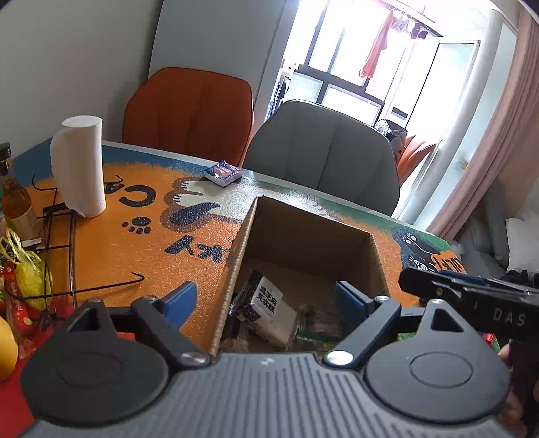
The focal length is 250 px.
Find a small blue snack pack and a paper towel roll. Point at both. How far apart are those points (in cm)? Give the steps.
Small blue snack pack: pixel (222, 173), depth: about 47.7 cm
Paper towel roll: pixel (78, 165), depth: about 25.1 cm
Gap across the image: about 15.9 cm
Depth gap = 47.7 - 25.1 = 22.6 cm
Distance = sqrt(gap across the image^2 + depth gap^2) = sqrt(15.9^2 + 22.6^2) = 27.6 cm
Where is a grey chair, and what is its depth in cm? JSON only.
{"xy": [323, 151], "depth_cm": 71.3}
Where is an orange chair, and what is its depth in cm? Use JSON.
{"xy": [189, 111], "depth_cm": 76.8}
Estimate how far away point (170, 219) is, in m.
0.36
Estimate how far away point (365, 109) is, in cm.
282.1
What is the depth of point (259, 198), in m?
0.29
